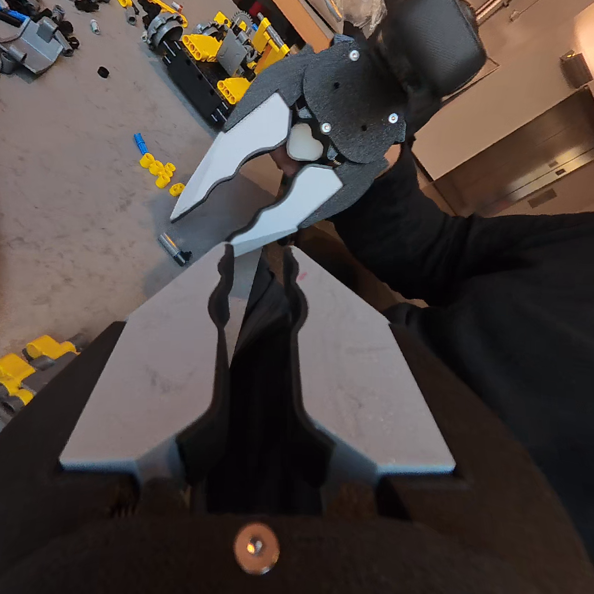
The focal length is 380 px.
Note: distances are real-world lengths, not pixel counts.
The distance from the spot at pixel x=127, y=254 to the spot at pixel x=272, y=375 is 15.9 cm.
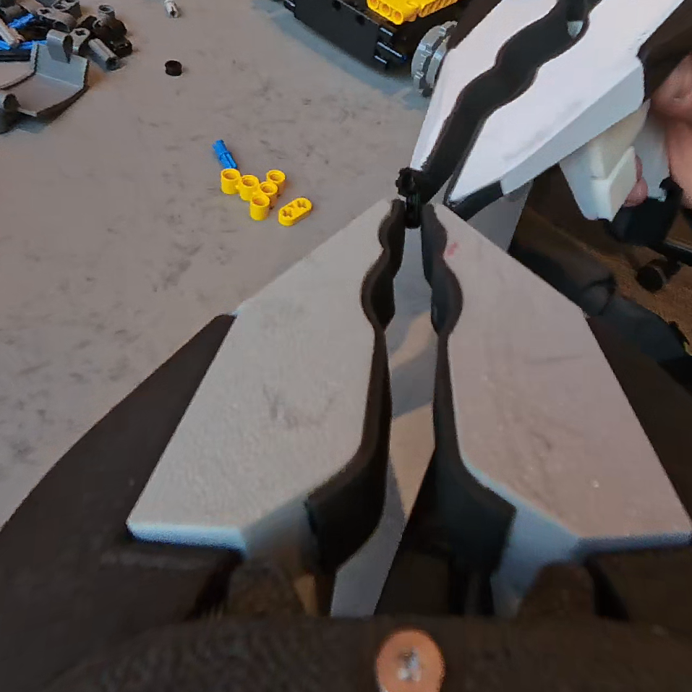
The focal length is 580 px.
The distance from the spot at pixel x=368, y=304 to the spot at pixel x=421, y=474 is 10.6 cm.
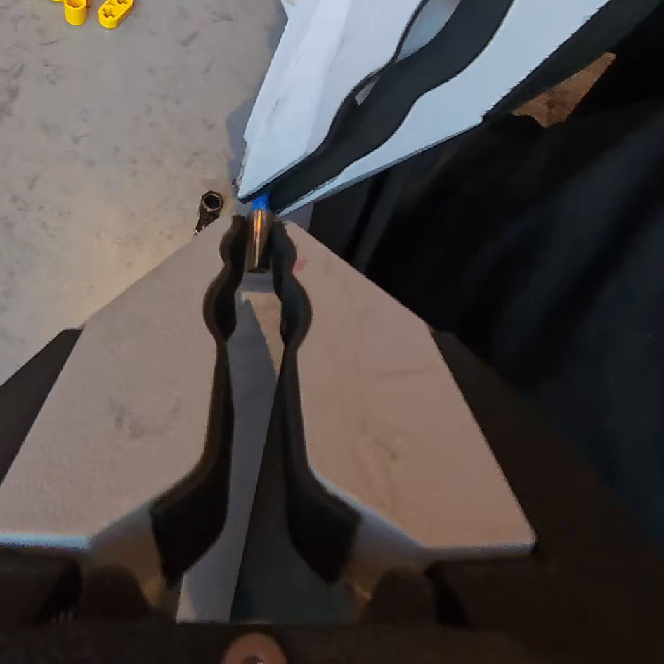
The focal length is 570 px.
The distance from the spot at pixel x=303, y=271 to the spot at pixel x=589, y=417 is 12.1 cm.
